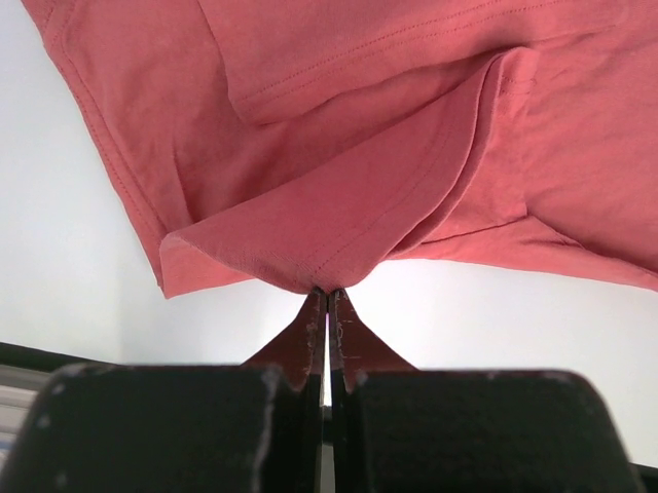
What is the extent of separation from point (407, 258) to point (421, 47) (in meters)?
0.116

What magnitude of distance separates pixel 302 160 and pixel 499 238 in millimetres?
126

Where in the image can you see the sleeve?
(329, 262)

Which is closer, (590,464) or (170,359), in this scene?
(590,464)

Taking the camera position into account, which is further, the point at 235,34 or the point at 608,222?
the point at 608,222

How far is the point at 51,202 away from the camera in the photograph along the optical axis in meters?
0.239

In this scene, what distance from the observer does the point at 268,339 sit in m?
0.277

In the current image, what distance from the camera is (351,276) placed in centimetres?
14.8

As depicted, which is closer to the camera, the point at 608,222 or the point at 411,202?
the point at 411,202

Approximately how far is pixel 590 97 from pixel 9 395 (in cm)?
42.1

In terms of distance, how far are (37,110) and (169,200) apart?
8.4 cm

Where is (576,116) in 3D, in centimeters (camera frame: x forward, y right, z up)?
(21.5, 13.3, 7.1)

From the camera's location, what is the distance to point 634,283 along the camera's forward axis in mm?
251

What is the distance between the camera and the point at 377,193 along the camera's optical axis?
0.192 metres

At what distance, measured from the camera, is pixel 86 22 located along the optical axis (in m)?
0.195

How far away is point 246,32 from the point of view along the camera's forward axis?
0.632ft

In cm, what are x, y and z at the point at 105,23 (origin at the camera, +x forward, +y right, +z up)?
(19.6, -11.2, 11.0)

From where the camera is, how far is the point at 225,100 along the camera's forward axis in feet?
0.699
